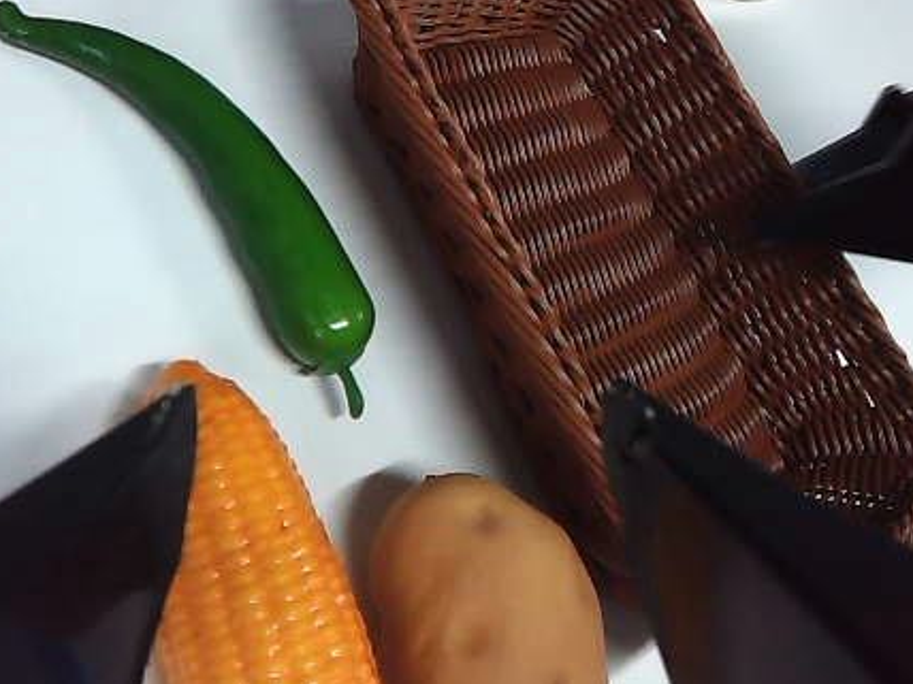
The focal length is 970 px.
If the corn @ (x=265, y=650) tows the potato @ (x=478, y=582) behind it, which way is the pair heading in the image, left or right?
left
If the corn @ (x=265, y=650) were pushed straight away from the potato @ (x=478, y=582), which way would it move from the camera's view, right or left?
left
